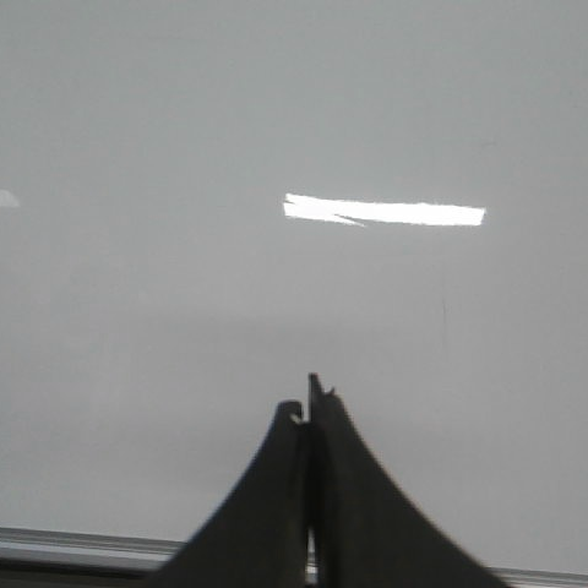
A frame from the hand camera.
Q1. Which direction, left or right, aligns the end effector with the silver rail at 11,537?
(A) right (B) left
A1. B

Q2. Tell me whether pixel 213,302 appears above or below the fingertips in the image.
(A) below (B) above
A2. B

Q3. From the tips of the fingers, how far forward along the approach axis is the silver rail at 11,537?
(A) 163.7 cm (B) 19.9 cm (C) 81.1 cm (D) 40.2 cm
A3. B

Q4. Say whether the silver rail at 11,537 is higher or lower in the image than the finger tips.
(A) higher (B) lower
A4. B

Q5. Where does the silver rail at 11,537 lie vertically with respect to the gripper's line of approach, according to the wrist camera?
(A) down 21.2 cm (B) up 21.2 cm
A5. A

